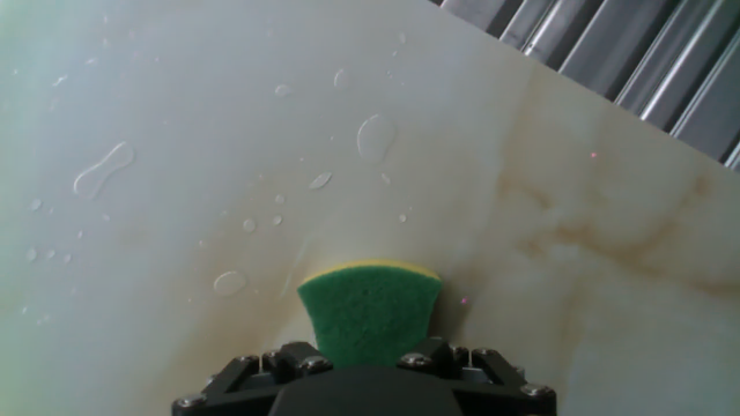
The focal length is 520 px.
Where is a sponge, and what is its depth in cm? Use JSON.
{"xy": [368, 299], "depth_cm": 29.0}
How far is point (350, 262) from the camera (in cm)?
31.9
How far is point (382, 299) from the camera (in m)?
0.29
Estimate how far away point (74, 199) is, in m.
0.32
